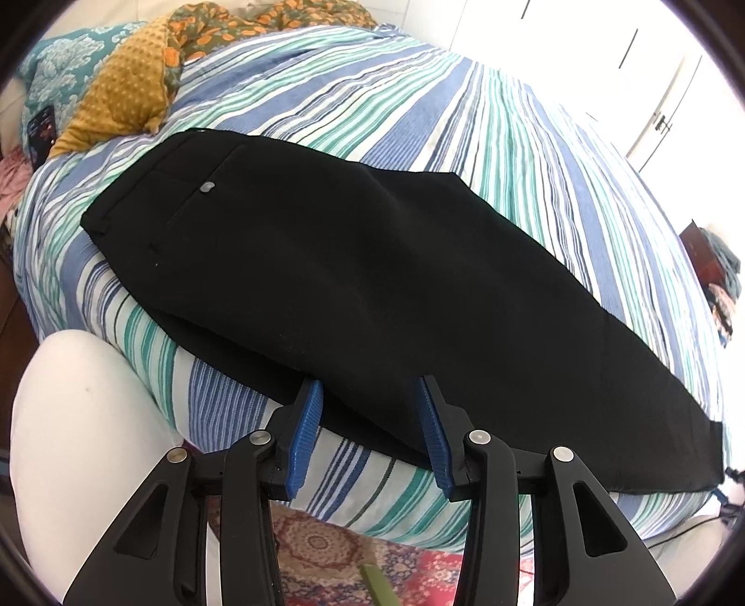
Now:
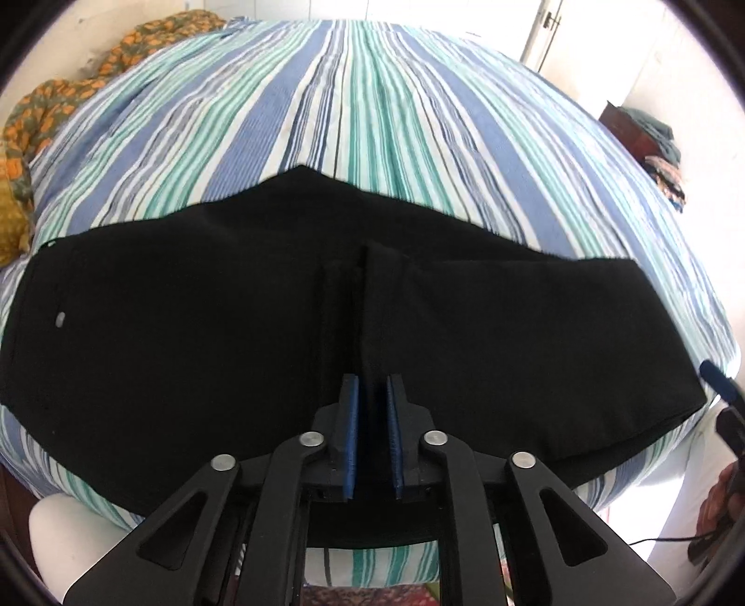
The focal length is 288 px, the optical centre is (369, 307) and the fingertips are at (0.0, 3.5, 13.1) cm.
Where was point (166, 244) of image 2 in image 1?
[339, 177]
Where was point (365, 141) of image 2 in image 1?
[493, 179]
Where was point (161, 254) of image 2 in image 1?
[333, 182]
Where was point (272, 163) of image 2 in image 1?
[419, 163]
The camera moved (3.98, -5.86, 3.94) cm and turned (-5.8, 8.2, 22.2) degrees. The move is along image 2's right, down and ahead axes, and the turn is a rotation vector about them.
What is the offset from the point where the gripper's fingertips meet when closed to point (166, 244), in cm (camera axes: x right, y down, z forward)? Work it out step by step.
Match in image 1: (339, 177)
Lens distortion: large, but it mostly cancels out here
Corrected for the turn = (339, 177) rotated by (5.8, -8.2, -22.2) degrees = (237, 167)
Disparity in y = 167 - 244 = -77 px
Pixels from centre = 167 - 307 = -140 px
Depth = (focal length × move down - pixels from centre × move ahead) / disparity = (288 × (-5.86) - (-140) × 3.94) / (-77) = (-1687.68 - (-551.6)) / (-77) = -1136.08 / (-77) = 14.8 cm
Right of the camera ≈ -13.0 cm
Down from the camera ≈ -4.1 cm
Offset = (right, down, depth) - fingertips = (-13.0, -4.1, 14.8) - (0.0, 3.5, 13.1) = (-13.0, -7.6, 1.7) cm
Between the fingers? no
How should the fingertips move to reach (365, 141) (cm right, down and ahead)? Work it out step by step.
Match in image 1: (493, 179)
Lens distortion: too large to triangulate
Estimated depth ≈ 27.7 cm
Right of the camera ≈ -0.4 cm
Down from the camera ≈ -18.1 cm
Offset = (right, down, depth) - fingertips = (-0.4, -18.1, 27.7) - (0.0, 3.5, 13.1) = (-0.4, -21.6, 14.6) cm
Between the fingers? no
